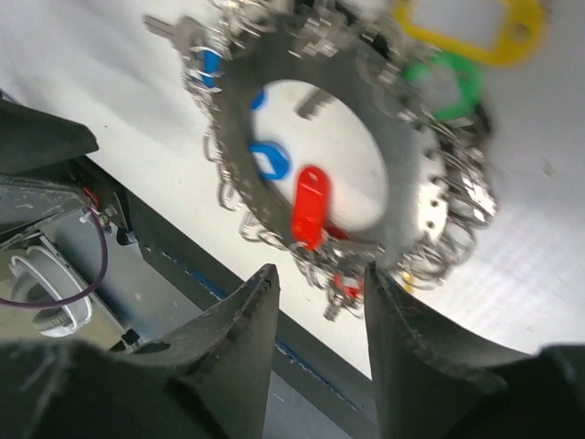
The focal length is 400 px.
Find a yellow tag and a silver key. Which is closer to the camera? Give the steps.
Yellow tag: pixel (489, 31), depth ≈ 12.3 cm
Silver key: pixel (319, 98), depth ≈ 17.7 cm
Depths: 12.3 < 17.7
Closer to the camera: yellow tag
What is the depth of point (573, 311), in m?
0.159
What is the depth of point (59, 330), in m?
0.784
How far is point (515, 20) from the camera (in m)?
0.117
